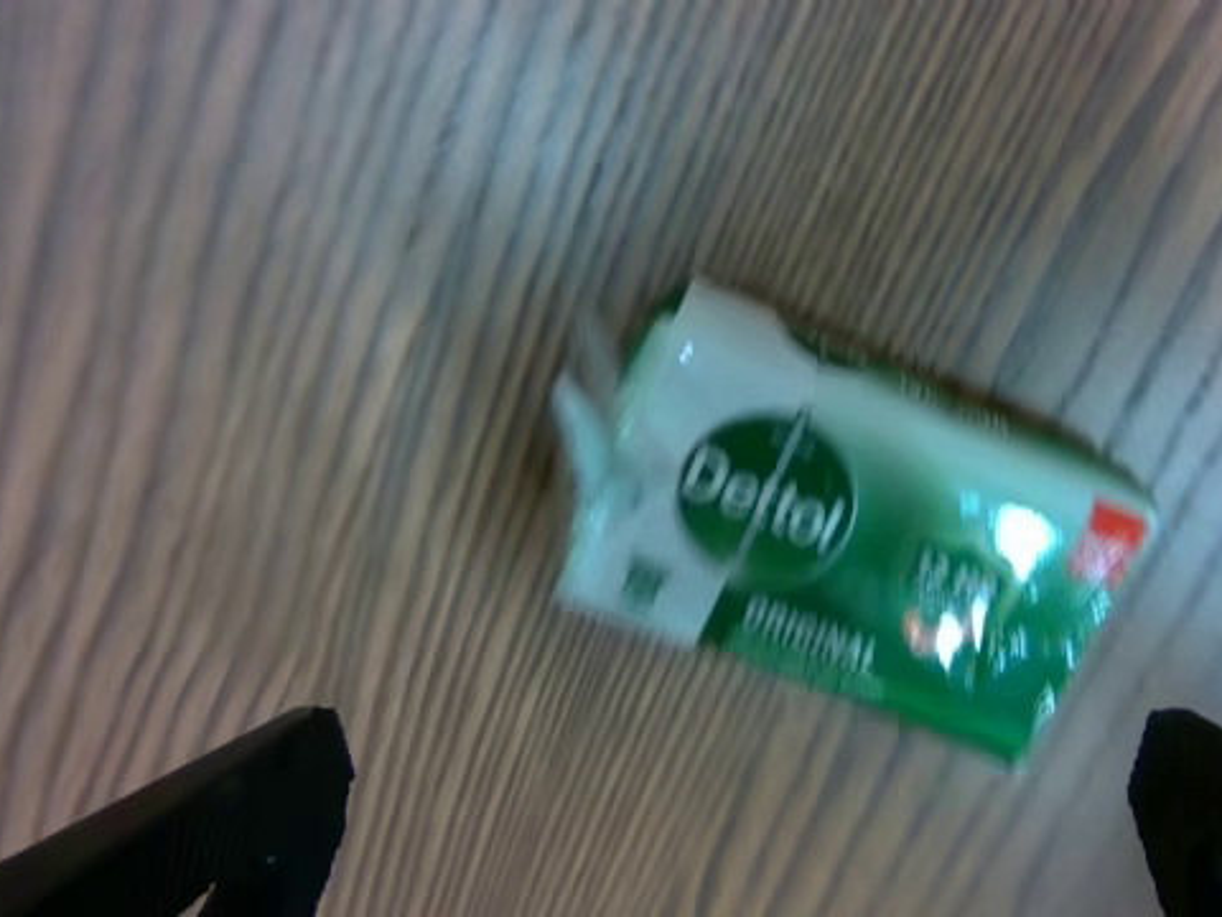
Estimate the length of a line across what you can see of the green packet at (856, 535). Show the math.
Actual size ~ 9.5 cm
Endpoints: (557, 410), (1093, 634)
Size in the image = sqrt((1093 - 557)**2 + (634 - 410)**2) = 581 px
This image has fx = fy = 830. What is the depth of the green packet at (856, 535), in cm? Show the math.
Depth = focal length * actual size / size in the image = 830 * 9.5 / 581 = 13.6 cm
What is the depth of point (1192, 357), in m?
0.149
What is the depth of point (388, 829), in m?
0.183
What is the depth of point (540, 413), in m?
0.154
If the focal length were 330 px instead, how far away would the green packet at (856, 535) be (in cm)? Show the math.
Depth = focal length * actual size / size in the image = 330 * 9.5 / 581 = 5.4 cm
